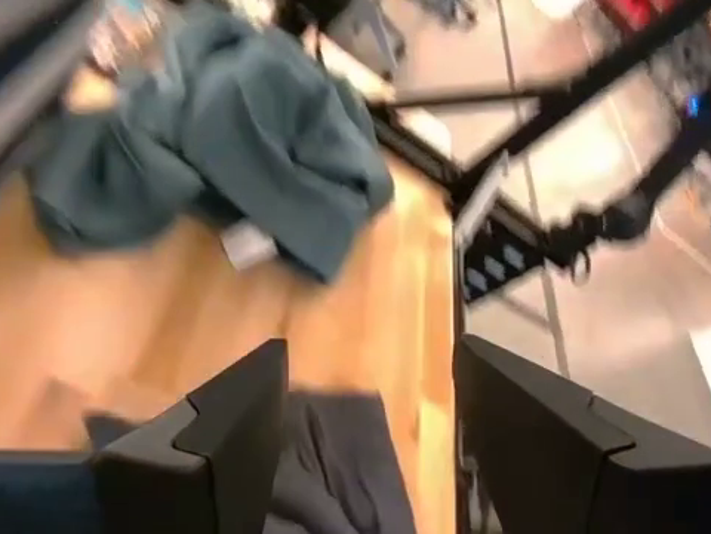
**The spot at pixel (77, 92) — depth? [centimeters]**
46.2 centimeters

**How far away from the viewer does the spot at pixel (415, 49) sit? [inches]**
109.5 inches

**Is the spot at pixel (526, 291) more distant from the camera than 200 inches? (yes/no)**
no

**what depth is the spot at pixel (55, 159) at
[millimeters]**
369 millimeters

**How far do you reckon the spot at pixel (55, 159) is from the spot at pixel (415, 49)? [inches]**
107.8 inches

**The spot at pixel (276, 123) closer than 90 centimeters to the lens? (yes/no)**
yes

